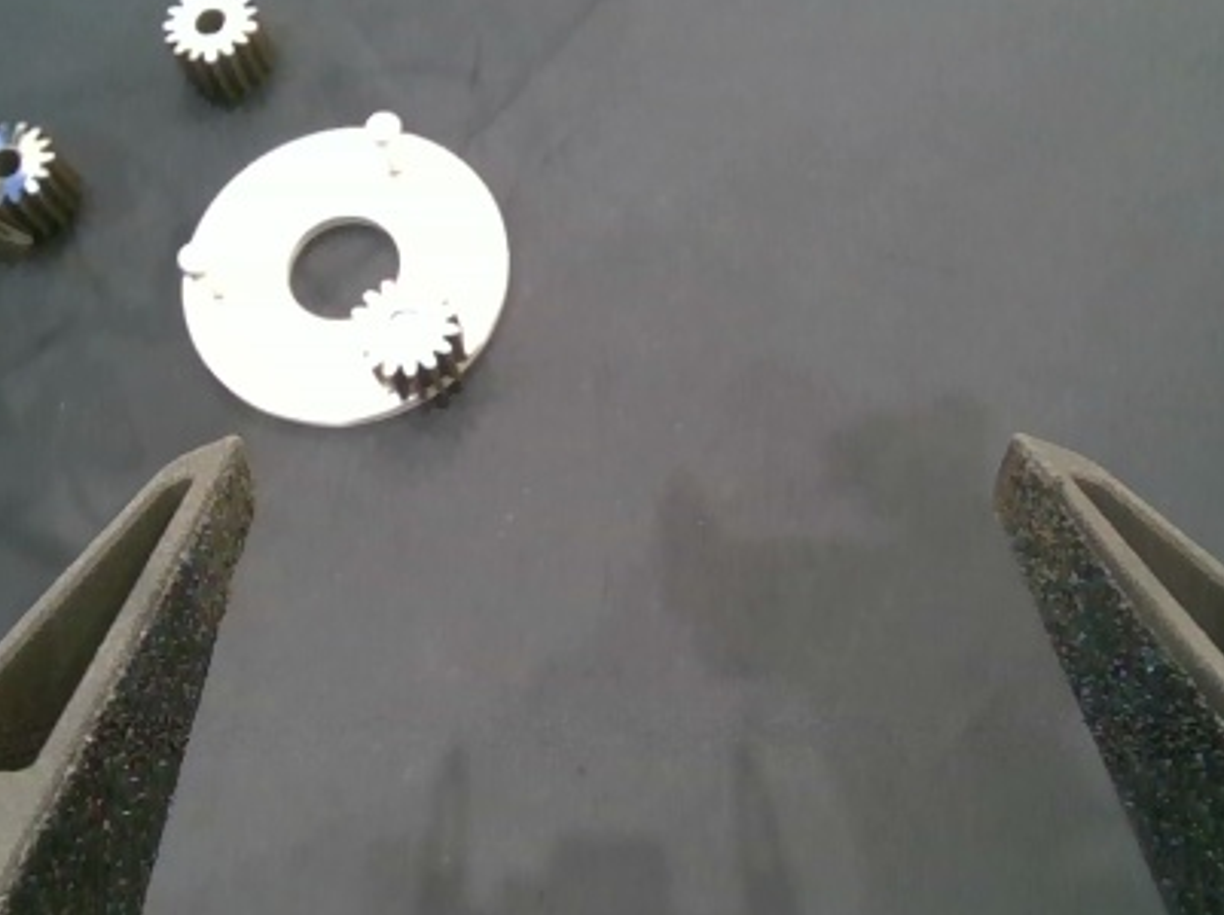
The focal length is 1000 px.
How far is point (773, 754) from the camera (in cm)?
35.4
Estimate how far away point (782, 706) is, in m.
0.36
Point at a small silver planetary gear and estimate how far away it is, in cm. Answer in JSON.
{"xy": [218, 38], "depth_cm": 44.1}
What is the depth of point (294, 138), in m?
0.45
